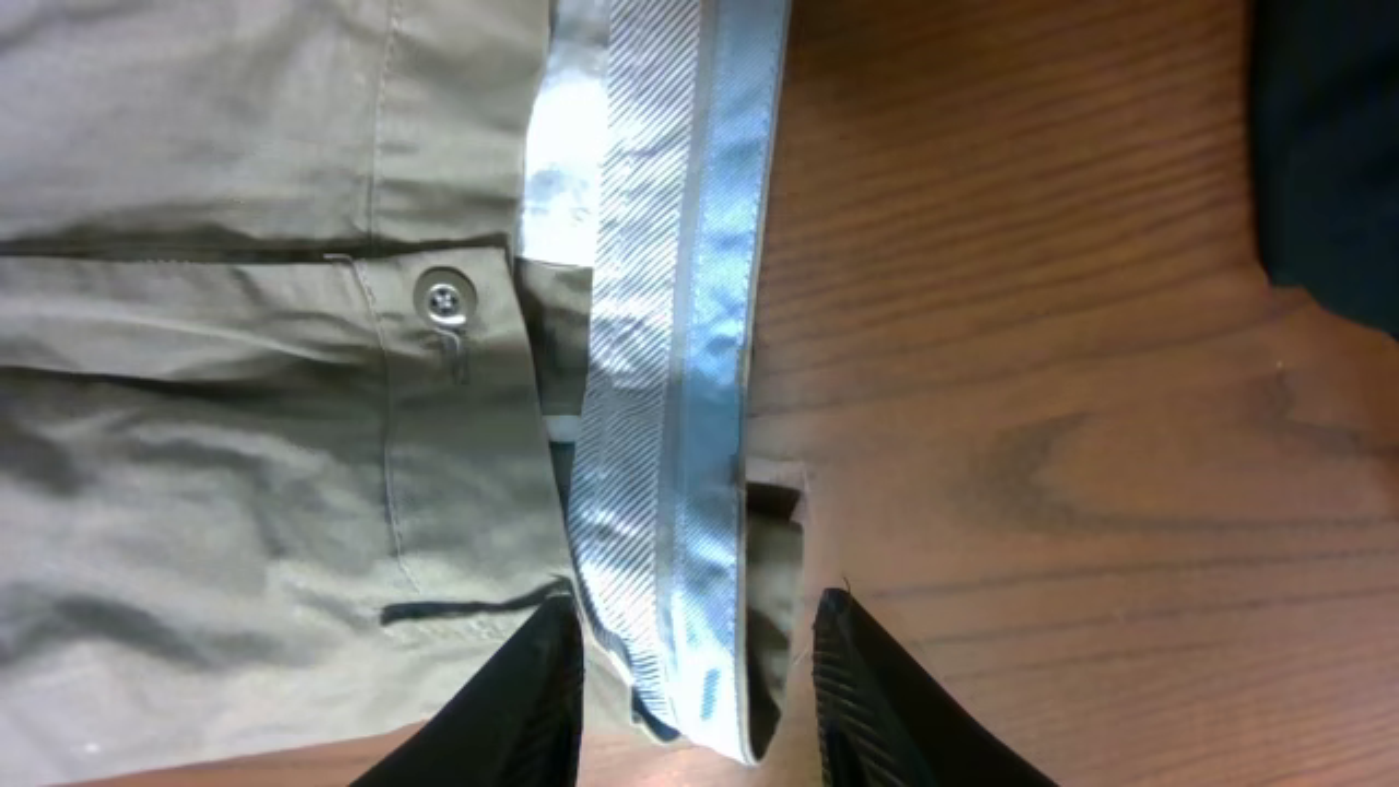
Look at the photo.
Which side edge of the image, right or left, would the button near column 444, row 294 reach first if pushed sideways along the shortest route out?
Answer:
left
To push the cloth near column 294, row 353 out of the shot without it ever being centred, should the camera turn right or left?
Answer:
right
